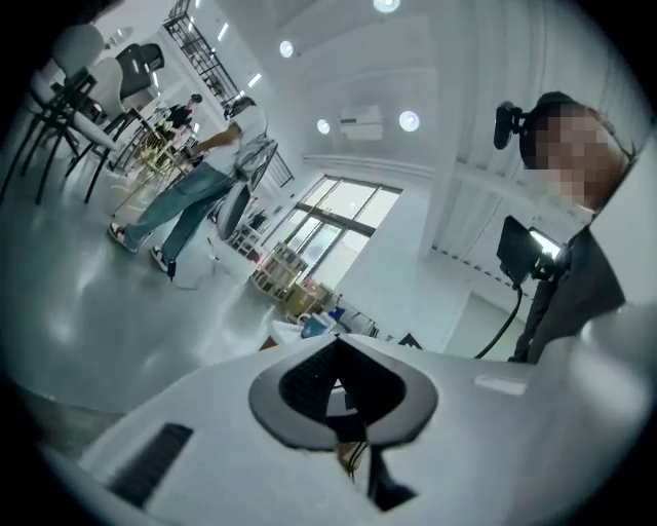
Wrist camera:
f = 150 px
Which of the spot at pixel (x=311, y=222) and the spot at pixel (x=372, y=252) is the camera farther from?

spot at pixel (x=311, y=222)

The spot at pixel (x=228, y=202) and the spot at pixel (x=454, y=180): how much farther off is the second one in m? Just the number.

0.58

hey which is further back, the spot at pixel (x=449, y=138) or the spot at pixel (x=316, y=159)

spot at pixel (x=316, y=159)

